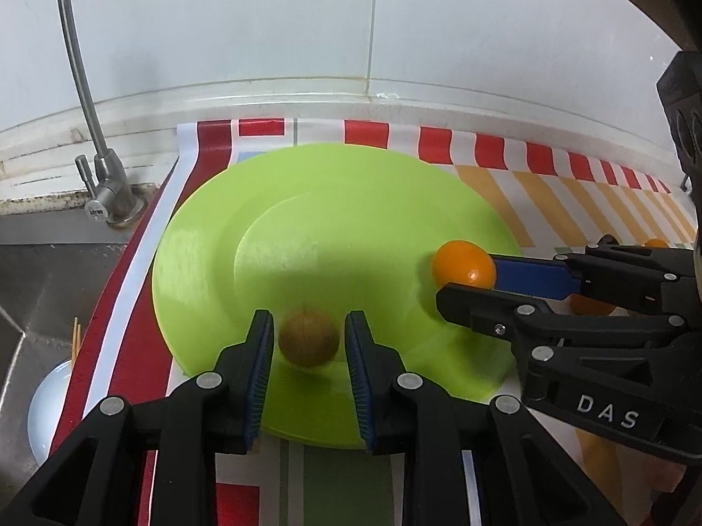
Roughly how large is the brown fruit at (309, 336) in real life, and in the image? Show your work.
Physical span ≈ 2.2 cm
Edges: (281, 352), (334, 323)
Span in pixels = √((334 - 281)² + (352 - 323)²) = 60 px
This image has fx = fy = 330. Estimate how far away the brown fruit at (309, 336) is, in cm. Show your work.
Distance from the camera = focal length · physical span / span in pixels = 330 · 2.2 / 60 = 12.1 cm
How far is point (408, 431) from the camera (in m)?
0.065
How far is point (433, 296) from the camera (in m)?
0.170
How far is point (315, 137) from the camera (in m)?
0.287
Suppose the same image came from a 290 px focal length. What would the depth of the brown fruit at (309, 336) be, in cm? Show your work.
Distance from the camera = focal length · physical span / span in pixels = 290 · 2.2 / 60 = 10.6 cm
